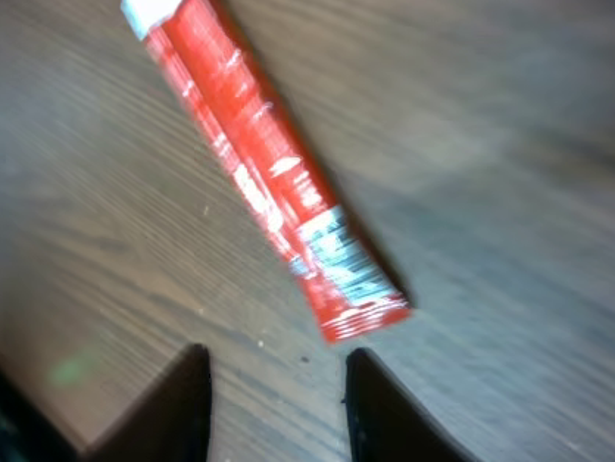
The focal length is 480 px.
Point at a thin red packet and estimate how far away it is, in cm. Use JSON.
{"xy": [189, 33], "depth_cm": 16.0}
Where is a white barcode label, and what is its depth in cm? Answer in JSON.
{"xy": [349, 265], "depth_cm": 15.1}
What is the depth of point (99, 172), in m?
0.226
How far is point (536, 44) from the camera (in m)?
0.112
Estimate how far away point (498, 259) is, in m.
0.132
